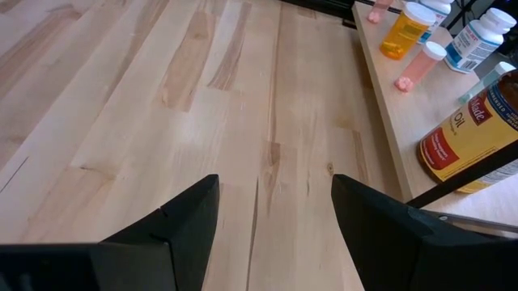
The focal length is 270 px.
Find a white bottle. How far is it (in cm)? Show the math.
Pixel: (479, 39)
Opposite edges: (465, 27), (490, 52)
Size in the image = √((490 − 465)² + (52 − 27)²) = 35 px
Physical size ≈ 5.1 cm
Depth = focal length × physical size / size in the image = 270 × 5.1 / 35 = 39.3 cm
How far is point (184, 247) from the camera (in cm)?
6.6
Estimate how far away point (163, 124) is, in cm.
28.8
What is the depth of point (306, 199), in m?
0.275
